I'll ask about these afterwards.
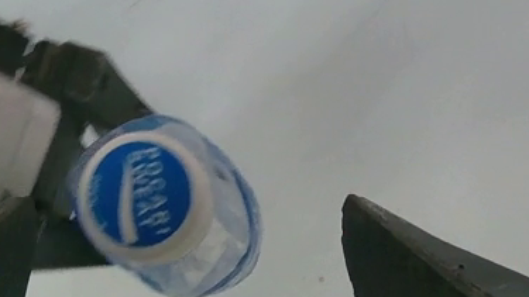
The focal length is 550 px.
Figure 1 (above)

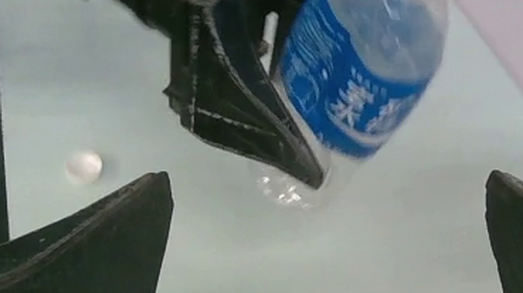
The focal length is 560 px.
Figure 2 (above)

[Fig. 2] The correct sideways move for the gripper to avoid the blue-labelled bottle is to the left.
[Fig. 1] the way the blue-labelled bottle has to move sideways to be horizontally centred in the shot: right.
